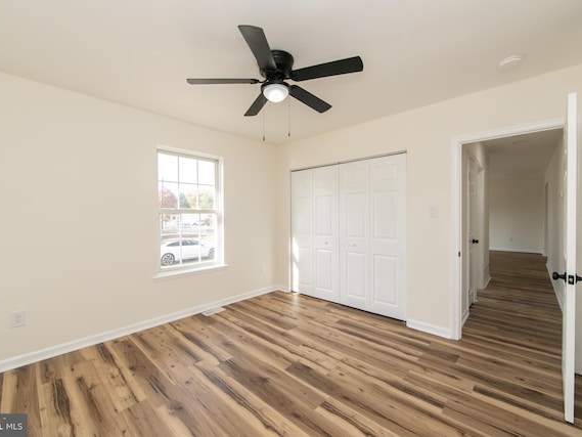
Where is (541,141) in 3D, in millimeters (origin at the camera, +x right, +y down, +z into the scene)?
(3984, -1222, 4210)

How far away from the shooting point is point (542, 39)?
6.05 ft

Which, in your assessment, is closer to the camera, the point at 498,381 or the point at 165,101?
the point at 498,381

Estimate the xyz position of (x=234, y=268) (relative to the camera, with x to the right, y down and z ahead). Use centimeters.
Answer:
(-88, 78, 392)

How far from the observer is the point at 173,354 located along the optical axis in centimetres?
243

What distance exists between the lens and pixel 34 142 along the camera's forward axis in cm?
227

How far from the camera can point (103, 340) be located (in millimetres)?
2648

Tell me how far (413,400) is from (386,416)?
0.29m

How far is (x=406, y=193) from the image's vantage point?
10.3 feet

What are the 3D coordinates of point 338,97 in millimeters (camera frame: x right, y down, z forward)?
(479, -1246, 2660)

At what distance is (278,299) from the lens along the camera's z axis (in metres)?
4.07

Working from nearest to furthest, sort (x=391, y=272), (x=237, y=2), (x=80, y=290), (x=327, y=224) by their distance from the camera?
(x=237, y=2) < (x=80, y=290) < (x=391, y=272) < (x=327, y=224)

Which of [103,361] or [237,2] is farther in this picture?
[103,361]

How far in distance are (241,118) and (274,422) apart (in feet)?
10.00

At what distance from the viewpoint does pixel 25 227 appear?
2.23 metres

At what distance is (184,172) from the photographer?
11.3ft

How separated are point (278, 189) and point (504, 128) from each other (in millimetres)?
3079

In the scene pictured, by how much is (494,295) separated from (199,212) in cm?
487

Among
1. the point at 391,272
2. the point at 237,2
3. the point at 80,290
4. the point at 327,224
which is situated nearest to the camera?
the point at 237,2

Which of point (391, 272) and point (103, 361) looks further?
point (391, 272)

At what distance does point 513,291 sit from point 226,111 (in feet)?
17.8

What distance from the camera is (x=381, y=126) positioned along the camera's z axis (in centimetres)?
329

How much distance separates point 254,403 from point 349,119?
3148 mm
